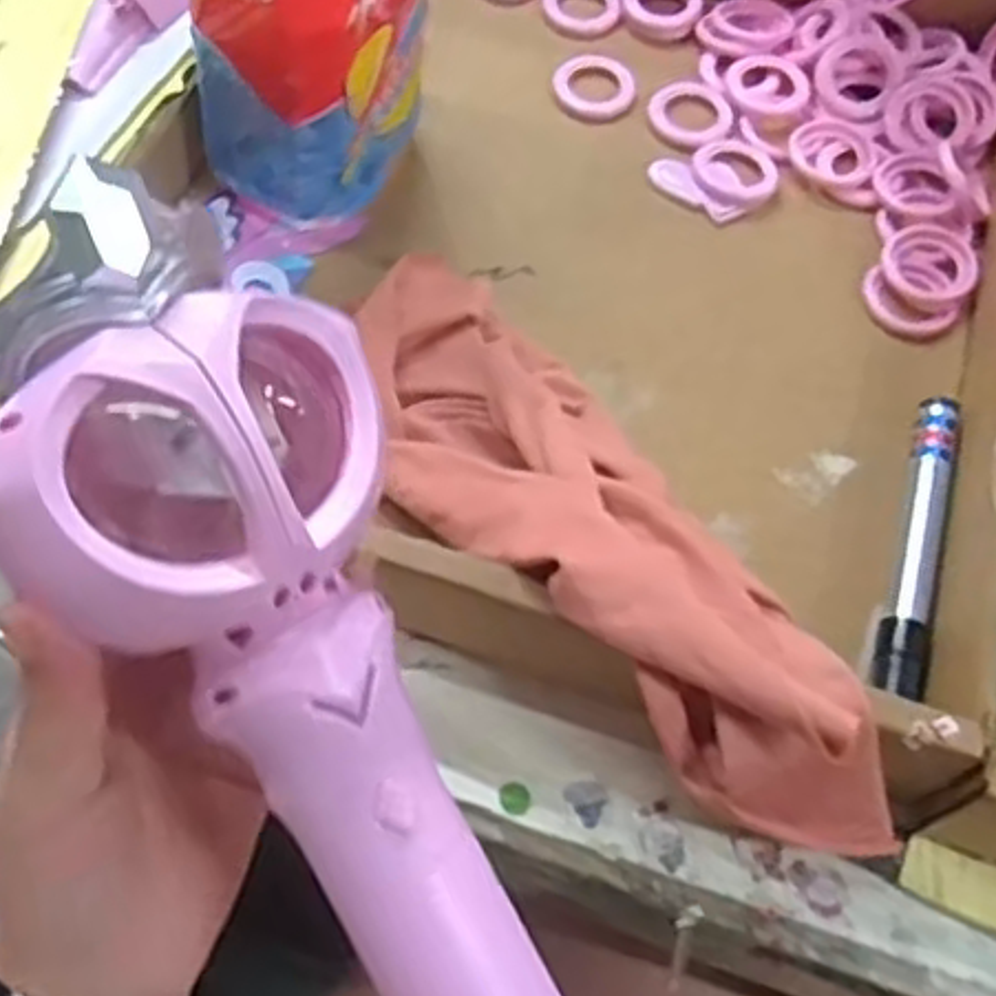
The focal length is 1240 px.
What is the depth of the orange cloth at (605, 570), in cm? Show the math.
Opposite edges: (355, 316), (897, 843)
Actual span ≈ 26.1 cm
Span in pixels = √((897 − 355)² + (843 − 316)²) = 756 px
Distance from the camera = focal length × actual span ÷ span in pixels = 1240 × 26.1 ÷ 756 = 42.8 cm
